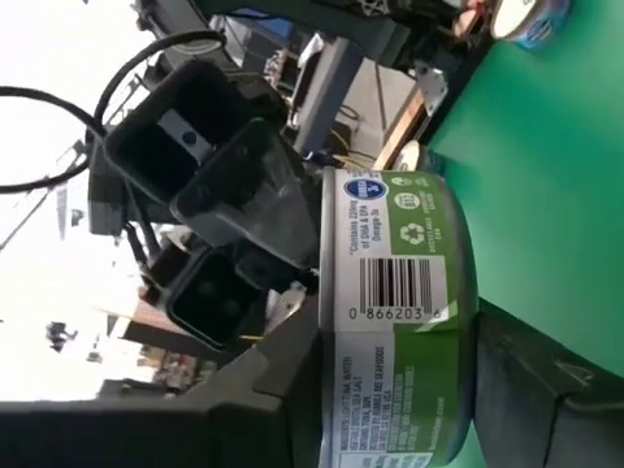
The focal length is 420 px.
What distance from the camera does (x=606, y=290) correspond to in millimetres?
275

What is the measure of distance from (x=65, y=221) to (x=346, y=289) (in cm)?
549.2

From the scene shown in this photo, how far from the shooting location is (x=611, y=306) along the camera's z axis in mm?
267

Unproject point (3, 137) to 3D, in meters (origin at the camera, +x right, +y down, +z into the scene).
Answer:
(-2.330, -0.735, 3.439)

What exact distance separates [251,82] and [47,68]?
3.874 m

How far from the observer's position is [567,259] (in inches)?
12.47

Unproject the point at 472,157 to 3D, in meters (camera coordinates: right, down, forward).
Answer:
(0.200, -0.095, 0.506)

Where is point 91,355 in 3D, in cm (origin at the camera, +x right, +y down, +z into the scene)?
(-250.8, 139.6, 507.0)

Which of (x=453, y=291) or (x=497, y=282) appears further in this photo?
(x=497, y=282)

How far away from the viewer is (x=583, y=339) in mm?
281

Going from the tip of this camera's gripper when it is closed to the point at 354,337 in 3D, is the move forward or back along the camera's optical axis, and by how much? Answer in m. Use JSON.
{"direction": "back", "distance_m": 0.025}

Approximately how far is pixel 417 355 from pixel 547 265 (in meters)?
0.309

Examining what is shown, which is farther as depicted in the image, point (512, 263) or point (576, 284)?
point (512, 263)

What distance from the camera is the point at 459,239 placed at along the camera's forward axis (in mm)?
92

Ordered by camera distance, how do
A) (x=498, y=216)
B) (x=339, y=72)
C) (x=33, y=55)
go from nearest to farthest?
(x=498, y=216), (x=339, y=72), (x=33, y=55)

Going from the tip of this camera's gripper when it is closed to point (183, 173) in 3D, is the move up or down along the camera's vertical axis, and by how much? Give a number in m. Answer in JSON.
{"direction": "up", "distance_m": 0.048}

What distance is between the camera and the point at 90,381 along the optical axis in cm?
499.0

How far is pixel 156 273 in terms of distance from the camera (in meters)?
0.244

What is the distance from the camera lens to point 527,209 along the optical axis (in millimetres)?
381

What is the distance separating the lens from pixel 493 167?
1.495 ft

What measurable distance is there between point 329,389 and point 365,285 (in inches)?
0.87

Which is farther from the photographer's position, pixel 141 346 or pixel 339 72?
pixel 141 346

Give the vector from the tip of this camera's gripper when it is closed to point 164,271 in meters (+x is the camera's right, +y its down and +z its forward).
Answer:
(-0.103, 0.001, 0.135)

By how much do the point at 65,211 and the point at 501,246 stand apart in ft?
17.335

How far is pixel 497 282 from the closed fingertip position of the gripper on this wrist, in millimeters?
327

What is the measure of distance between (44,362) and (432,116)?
5.474 metres

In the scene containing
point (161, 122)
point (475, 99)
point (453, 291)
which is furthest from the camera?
point (475, 99)
